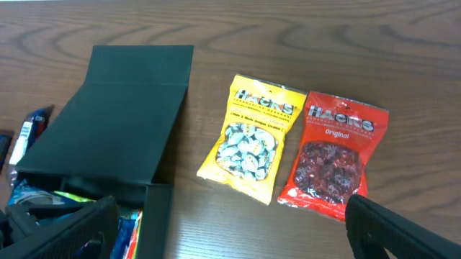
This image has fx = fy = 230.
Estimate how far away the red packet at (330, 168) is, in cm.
32.3
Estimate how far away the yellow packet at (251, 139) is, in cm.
34.5
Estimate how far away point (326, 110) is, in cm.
33.8
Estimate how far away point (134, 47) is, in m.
0.432
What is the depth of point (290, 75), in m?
0.379
